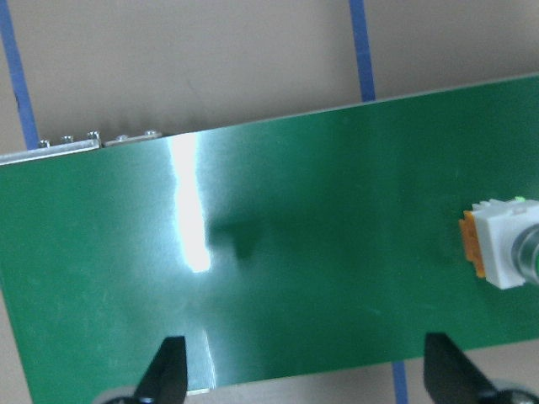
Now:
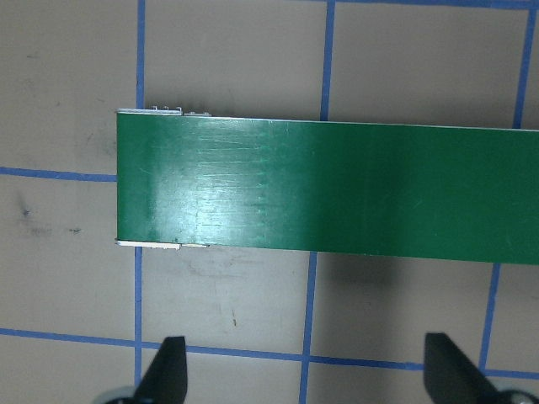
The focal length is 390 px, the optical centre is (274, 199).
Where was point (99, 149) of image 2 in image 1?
out of view
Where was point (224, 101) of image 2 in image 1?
[182, 104]
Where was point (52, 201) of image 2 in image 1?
out of view
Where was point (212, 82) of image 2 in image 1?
[153, 74]
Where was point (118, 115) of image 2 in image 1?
out of view
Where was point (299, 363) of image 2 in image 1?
out of view
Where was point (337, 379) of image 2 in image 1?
out of view
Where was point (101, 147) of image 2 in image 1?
out of view
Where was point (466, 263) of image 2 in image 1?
out of view
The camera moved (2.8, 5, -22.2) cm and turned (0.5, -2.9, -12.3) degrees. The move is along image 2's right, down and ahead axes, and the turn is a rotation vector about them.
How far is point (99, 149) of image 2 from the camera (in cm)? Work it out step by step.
Match in image 1: out of view, so can't triangulate
Depth by eye ≈ 52.6 cm
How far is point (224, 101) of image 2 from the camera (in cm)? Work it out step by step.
Match in image 1: (182, 104)
Lens distortion: small
Corrected for the turn = (182, 104) rotated by (-0.5, 2.9, 12.3) degrees = (224, 93)
Shift in y = 93 − 101 = -8 px, too small to triangulate
Depth by eye ≈ 50.8 cm
